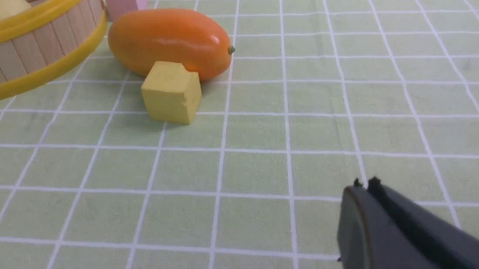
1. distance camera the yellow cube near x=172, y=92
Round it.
Depth: 29 centimetres.
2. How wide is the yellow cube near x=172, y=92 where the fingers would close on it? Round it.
Close to 5 centimetres.
